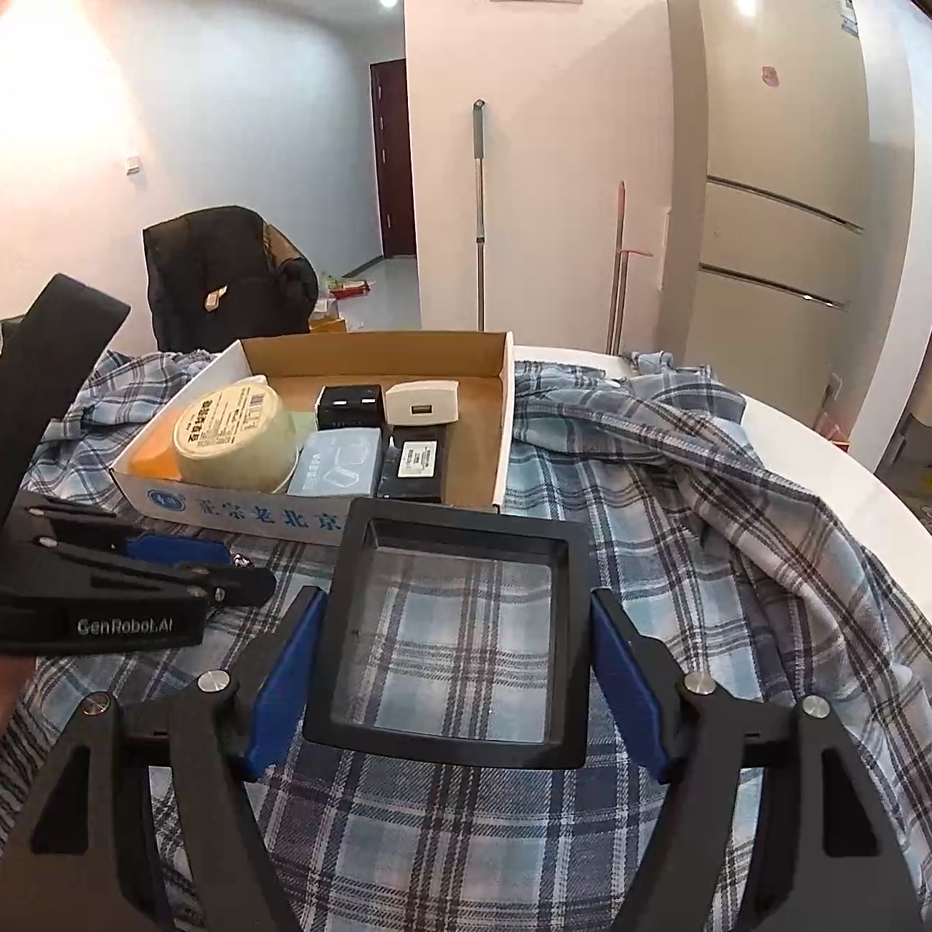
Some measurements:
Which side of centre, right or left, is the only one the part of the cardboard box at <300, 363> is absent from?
right

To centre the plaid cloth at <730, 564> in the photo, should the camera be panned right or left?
right

